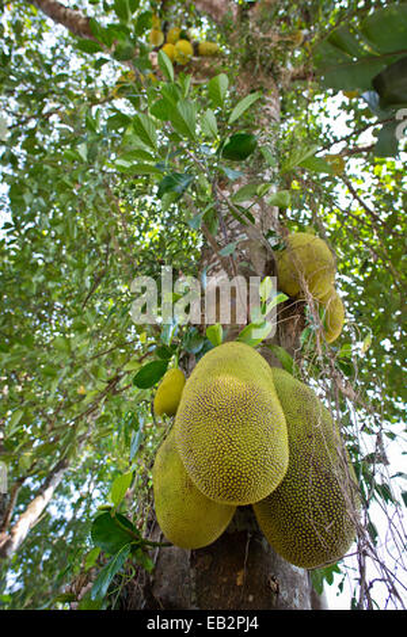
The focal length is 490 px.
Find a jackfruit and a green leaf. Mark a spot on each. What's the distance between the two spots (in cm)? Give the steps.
Jackfruit: at (309, 484), depth ~ 98.2 cm
Green leaf: at (109, 573), depth ~ 106.1 cm
Offset in the image plane ~ 46.9 cm
Depth offset = 106.1 - 98.2 = 7.9 cm
Distance = sqrt(offset in the image plane**2 + depth offset**2) = sqrt(46.9**2 + 7.9**2) = 47.6 cm
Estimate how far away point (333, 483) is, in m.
0.998
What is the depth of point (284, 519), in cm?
98.0
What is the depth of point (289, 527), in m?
0.970
